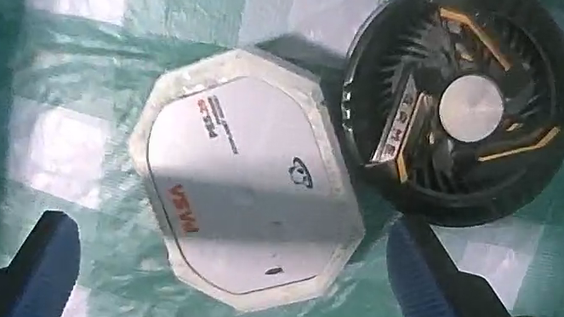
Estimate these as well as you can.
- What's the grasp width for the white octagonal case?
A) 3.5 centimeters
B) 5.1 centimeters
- B
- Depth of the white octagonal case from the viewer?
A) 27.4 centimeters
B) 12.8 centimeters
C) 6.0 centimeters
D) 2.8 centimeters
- B
